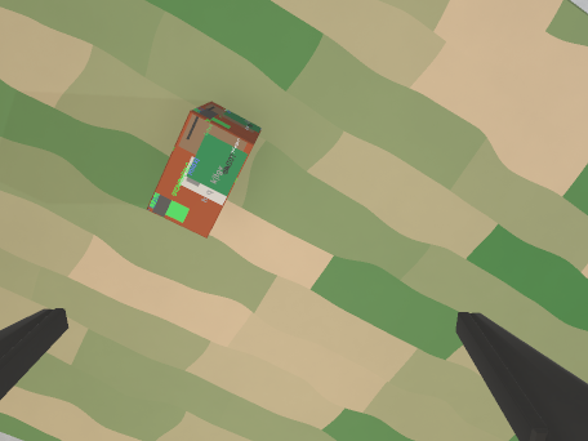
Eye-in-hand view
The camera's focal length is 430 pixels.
(1) checking depth order, the spot at (568, 213) or the box near (204, 168) nearer the camera?
a) the box near (204, 168)
b) the spot at (568, 213)
Solution: a)
(2) checking depth order, the spot at (524, 263) or the spot at (187, 188) nearer the camera?
a) the spot at (524, 263)
b) the spot at (187, 188)
Solution: b)
(3) checking depth order, the spot at (341, 413) or the spot at (112, 190) nearer the camera?
a) the spot at (112, 190)
b) the spot at (341, 413)
Solution: a)
(4) Can you tell how far the spot at (428, 263) is from the camera?
a) 182 mm
b) 380 mm
Solution: b)
(5) How far from the camera would you say the spot at (298, 151) is?
a) 162 mm
b) 346 mm
Solution: b)
(6) What's the straight distance from the spot at (524, 263) over to the box near (204, 168)?
a) 1050 mm
b) 292 mm
c) 447 mm
d) 685 mm
Solution: b)
